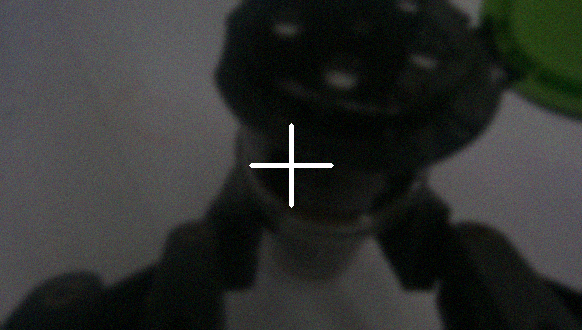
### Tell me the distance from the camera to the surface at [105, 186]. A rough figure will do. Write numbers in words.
One hundred forty-seven millimetres

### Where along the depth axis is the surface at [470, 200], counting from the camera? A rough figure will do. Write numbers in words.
One hundred forty-eight millimetres

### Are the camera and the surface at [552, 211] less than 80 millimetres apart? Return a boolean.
False

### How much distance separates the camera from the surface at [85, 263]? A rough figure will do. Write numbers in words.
One hundred thirty-one millimetres

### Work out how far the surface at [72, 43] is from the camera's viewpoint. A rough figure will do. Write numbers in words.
One hundred eighty-nine millimetres

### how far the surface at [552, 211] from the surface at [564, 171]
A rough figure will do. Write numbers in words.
Twenty-seven millimetres

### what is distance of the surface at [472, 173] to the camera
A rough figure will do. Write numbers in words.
One hundred fifty-five millimetres

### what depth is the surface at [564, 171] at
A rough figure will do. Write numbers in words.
One hundred fifty-six millimetres

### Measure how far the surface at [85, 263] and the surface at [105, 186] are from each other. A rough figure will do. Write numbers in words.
Thirty-seven millimetres

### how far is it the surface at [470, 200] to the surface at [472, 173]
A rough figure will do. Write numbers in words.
Fifteen millimetres

